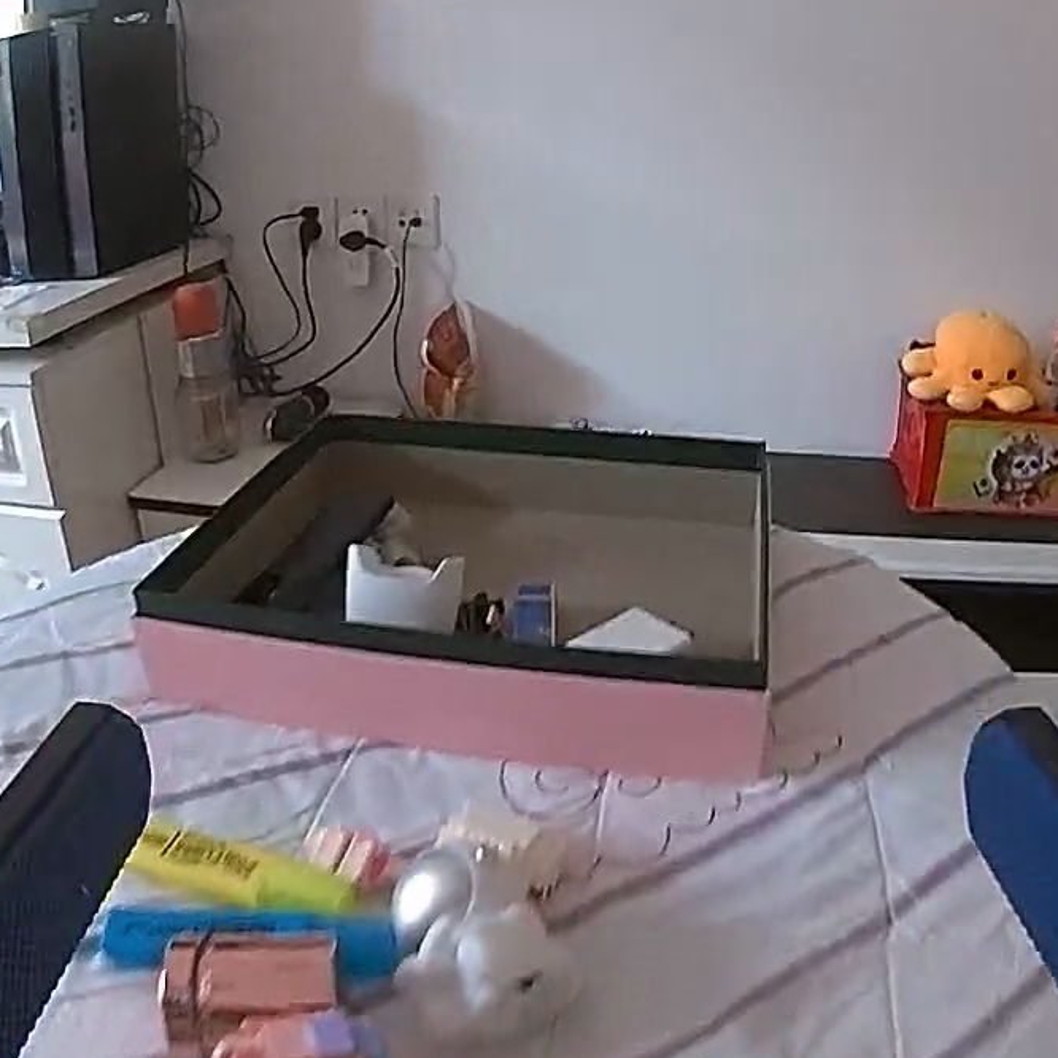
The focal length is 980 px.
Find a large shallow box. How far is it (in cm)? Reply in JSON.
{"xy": [617, 523], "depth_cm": 59.0}
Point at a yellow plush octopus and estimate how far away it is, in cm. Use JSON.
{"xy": [979, 364], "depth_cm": 123.3}
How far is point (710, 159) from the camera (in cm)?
139.4
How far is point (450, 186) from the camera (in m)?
1.473
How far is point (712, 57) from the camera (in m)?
1.343
